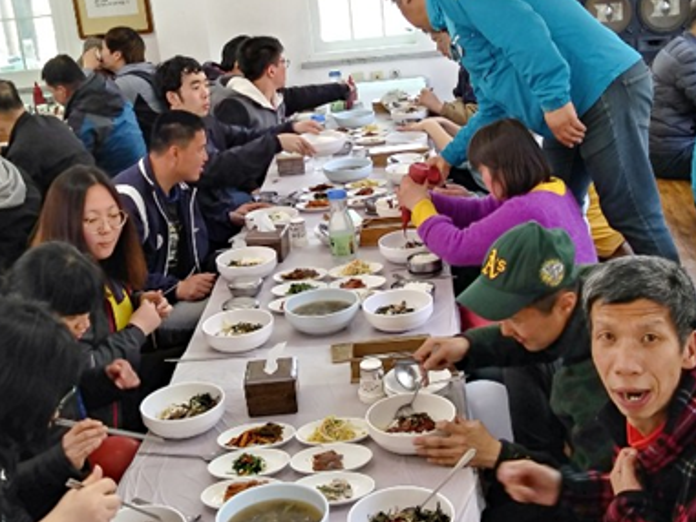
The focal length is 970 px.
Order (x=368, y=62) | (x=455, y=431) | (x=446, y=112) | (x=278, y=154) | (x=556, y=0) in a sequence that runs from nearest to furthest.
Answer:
1. (x=455, y=431)
2. (x=556, y=0)
3. (x=278, y=154)
4. (x=446, y=112)
5. (x=368, y=62)

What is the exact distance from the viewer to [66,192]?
293 cm

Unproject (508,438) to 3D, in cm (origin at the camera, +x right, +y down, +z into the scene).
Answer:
(42, 47, 256)

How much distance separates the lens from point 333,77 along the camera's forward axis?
301 inches

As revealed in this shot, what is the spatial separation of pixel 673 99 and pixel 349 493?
4.92 m

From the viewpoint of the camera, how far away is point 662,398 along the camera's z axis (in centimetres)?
159

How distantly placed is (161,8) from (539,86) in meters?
4.50

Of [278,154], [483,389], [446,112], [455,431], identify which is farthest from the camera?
[446,112]

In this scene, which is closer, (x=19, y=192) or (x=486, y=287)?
(x=486, y=287)

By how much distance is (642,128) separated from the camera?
3.52m

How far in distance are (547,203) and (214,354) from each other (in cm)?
109

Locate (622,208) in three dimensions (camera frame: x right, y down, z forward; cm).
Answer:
(100, -19, 354)

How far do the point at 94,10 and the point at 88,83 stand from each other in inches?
102

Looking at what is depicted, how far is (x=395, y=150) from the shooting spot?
5.00 metres

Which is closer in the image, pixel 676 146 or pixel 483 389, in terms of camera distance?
pixel 483 389

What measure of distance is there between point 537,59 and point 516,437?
1.34 m

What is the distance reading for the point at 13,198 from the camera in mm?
3648

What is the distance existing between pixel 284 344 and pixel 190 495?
747 millimetres

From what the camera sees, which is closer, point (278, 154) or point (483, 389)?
point (483, 389)

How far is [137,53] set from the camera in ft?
20.0

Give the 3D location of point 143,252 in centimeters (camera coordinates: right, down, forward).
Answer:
(-73, -3, 345)

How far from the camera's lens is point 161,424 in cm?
224

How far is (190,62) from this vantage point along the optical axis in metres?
4.65
